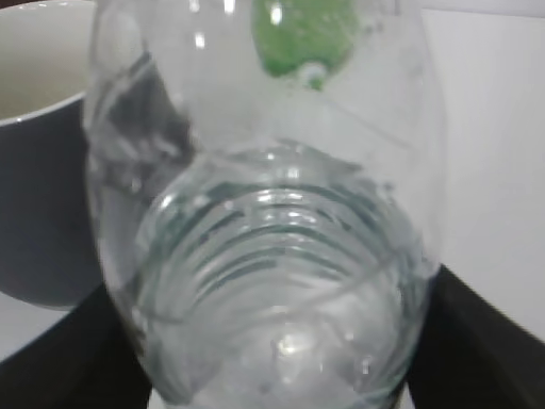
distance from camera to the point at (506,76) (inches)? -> 12.0
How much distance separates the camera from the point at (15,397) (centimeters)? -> 6.9
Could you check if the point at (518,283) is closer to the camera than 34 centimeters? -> Yep.
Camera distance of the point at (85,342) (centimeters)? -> 8.3
